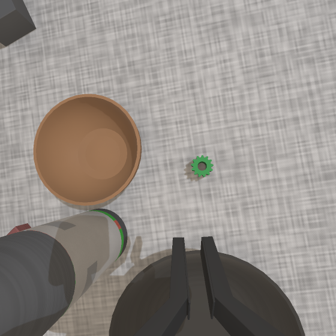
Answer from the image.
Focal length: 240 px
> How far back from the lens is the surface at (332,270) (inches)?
I'd estimate 9.7 inches.
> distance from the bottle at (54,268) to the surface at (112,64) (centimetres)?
Roughly 23.2 centimetres in a straight line.
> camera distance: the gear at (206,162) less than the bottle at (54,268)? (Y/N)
N
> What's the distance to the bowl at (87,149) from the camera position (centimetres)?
27.8 centimetres or so.
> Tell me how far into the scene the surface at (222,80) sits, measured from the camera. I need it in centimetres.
I'd estimate 26.8 centimetres.
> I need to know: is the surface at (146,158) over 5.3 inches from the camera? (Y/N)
Y
